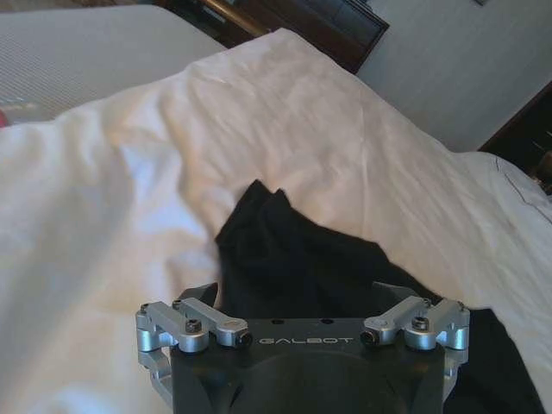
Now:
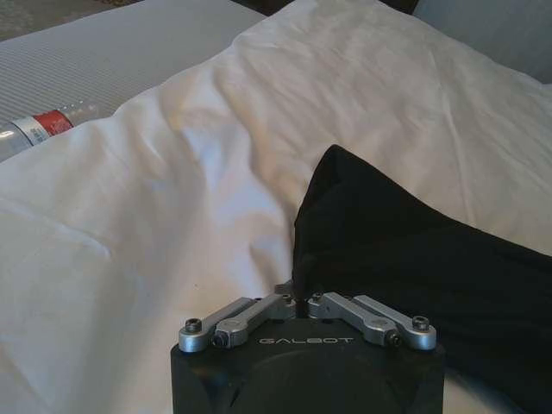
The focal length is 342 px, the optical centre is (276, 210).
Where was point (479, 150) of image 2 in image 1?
[384, 201]
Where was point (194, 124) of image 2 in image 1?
[132, 142]
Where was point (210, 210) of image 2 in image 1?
[135, 222]
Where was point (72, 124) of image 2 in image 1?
[7, 119]
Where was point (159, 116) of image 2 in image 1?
[99, 130]
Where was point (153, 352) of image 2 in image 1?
[58, 339]
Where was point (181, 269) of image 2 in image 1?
[98, 270]
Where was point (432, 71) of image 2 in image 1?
[359, 126]
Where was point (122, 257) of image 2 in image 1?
[43, 252]
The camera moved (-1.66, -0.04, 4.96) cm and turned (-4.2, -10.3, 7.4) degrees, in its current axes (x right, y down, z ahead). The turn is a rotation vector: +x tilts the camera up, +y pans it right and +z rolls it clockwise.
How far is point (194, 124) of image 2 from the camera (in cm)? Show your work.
In image 1: (132, 142)
Lens distortion: small
With the camera's turn undone = (132, 142) rotated by (4.2, 10.3, -7.4) degrees = (190, 135)
Parallax in y = 135 - 124 = 11 px
Pixels from centre = 135 - 210 = -75 px
Depth = (focal length * move down - pixels from centre * move ahead) / parallax = (342 * (-0.04) - (-75) * 4.96) / 11 = (-13.68 - (-372)) / 11 = 358.32 / 11 = 32.6 cm
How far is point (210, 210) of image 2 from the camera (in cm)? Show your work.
In image 1: (135, 222)
Lens distortion: small
With the camera's turn undone = (135, 222) rotated by (4.2, 10.3, -7.4) degrees = (204, 210)
Parallax in x = 204 - 210 = -6 px, too small to triangulate
Estimated depth ~ 28.8 cm
